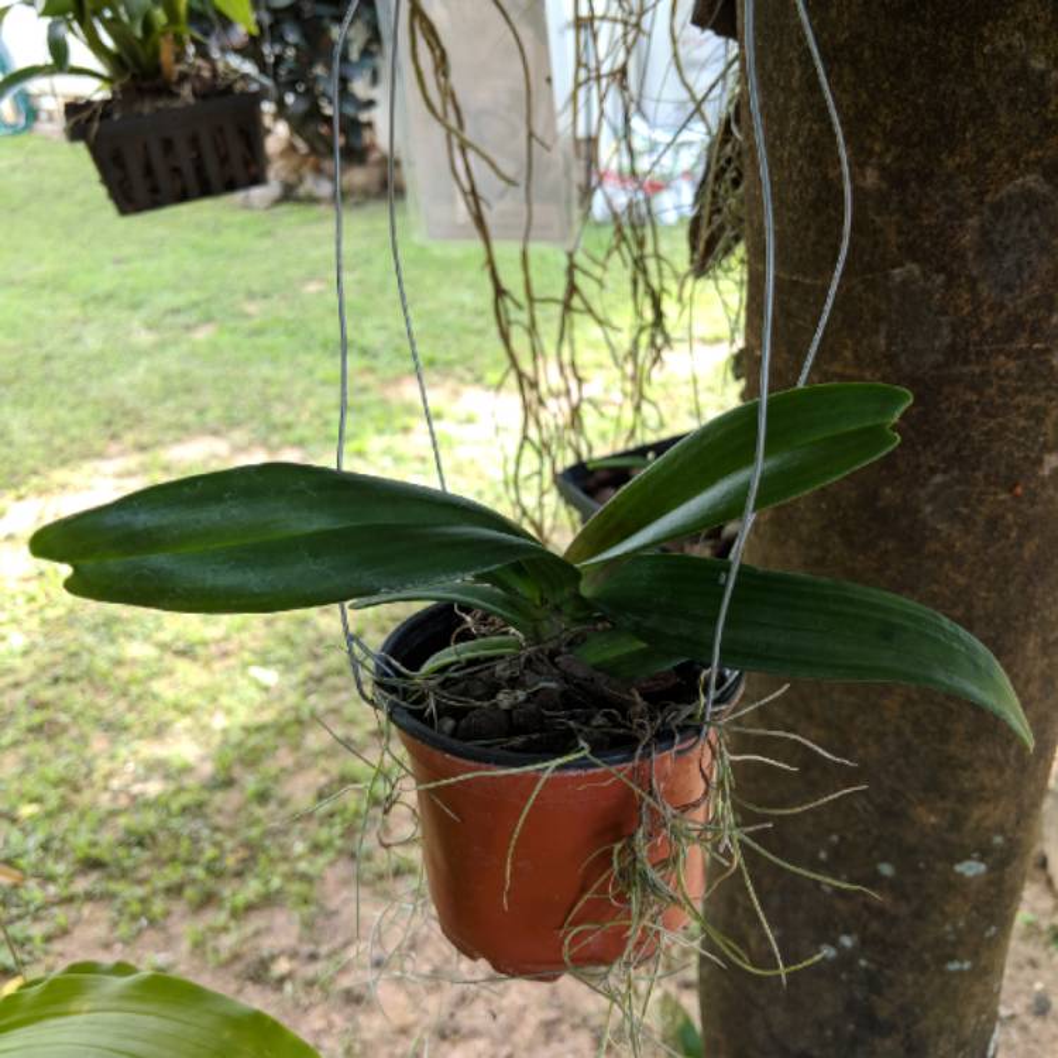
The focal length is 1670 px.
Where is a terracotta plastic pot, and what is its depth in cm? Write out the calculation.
Pixel: (540, 834)
Edges: (388, 707), (679, 927)
Size in the image = sqrt((679 - 388)**2 + (927 - 707)**2) = 365 px
Actual size ~ 14.0 cm
Distance = focal length * actual size / size in the image = 1670 * 14.0 / 365 = 64.1 cm
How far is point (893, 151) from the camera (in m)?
0.651
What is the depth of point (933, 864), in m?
0.779
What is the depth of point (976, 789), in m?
0.757
